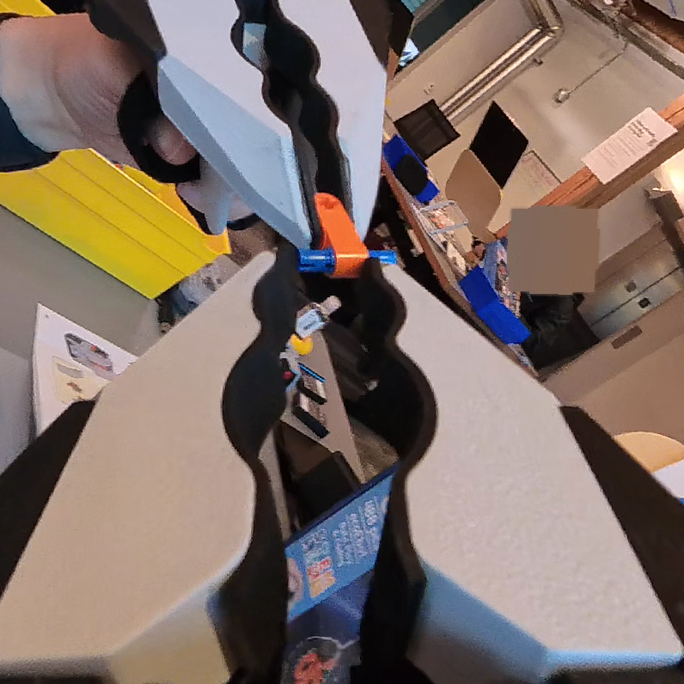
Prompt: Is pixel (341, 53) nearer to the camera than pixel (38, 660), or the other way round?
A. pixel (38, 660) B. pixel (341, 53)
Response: A

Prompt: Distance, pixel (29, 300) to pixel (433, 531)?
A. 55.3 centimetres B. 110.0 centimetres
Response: A

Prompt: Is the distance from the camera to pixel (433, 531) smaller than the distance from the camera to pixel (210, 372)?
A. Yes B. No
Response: A

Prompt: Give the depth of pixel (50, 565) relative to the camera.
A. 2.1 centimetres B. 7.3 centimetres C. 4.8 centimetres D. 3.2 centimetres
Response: B

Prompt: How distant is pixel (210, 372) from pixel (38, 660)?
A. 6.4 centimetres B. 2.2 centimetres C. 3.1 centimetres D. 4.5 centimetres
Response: D

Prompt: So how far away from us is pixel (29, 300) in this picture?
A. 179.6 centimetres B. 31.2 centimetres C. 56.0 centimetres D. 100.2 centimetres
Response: C

